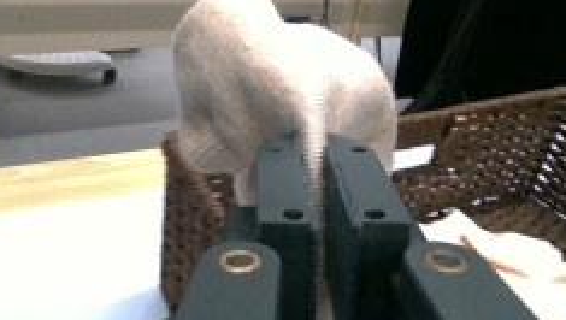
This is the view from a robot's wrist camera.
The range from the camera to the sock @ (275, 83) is 12.1 cm.
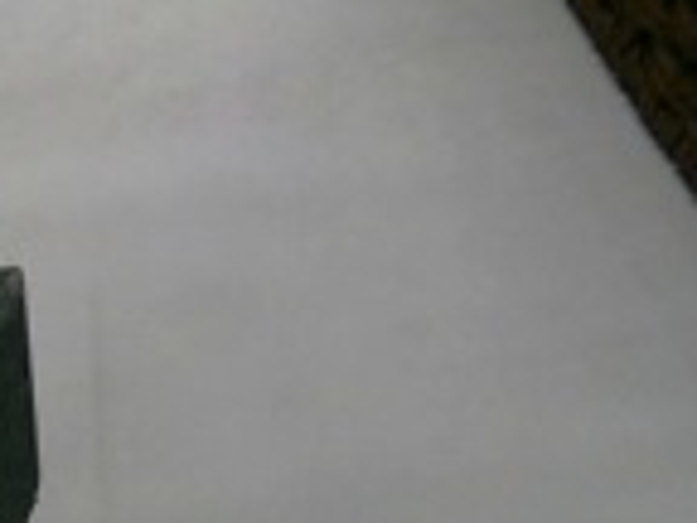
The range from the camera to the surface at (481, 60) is 25.5 cm.
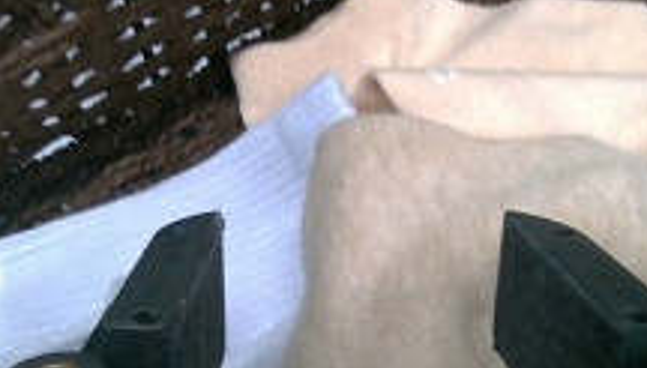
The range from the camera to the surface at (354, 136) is 13.4 cm.
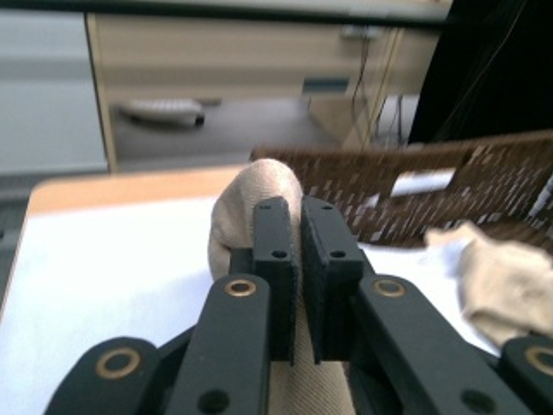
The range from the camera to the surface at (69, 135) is 133.5 cm.
